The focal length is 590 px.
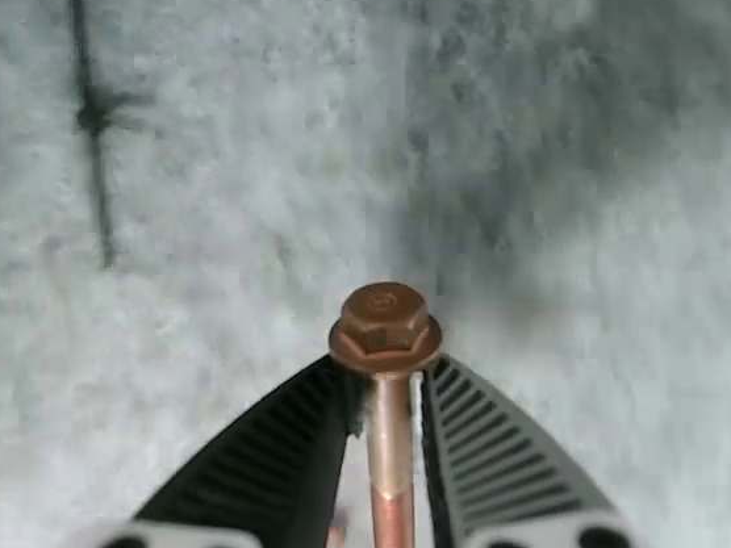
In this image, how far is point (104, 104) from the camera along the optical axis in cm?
12.3

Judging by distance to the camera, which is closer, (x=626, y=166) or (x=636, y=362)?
(x=626, y=166)

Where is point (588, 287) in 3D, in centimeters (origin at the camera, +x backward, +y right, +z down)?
(-13.7, 5.2, 0.3)

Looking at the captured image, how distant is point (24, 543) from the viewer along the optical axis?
0.19 meters

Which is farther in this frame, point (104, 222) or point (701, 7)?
point (104, 222)

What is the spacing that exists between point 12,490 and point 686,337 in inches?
7.58

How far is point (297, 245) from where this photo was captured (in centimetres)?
13.6

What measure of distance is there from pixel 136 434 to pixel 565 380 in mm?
116

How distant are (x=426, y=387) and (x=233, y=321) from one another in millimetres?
57

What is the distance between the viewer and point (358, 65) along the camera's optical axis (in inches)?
4.58

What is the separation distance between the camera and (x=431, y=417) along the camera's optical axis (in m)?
0.10

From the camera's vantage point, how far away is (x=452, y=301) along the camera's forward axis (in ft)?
0.46

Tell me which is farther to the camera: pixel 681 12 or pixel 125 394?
pixel 125 394

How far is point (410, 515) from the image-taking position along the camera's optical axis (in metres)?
0.14

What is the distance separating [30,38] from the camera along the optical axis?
11.8 cm

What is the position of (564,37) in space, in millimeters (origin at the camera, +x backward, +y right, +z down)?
(-111, 38, -45)

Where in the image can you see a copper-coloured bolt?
[388,418]
